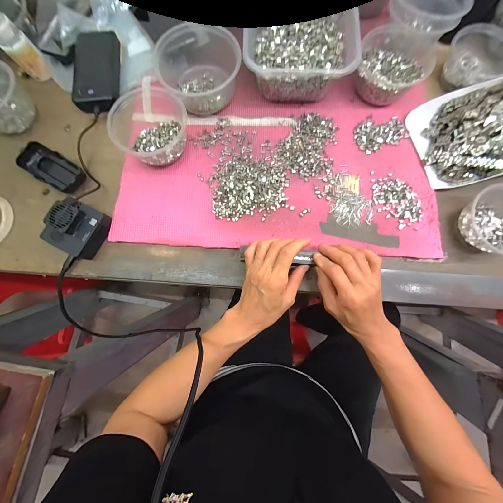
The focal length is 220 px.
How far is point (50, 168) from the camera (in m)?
0.37
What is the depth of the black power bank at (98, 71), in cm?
40.5
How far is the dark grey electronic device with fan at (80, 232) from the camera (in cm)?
34.6
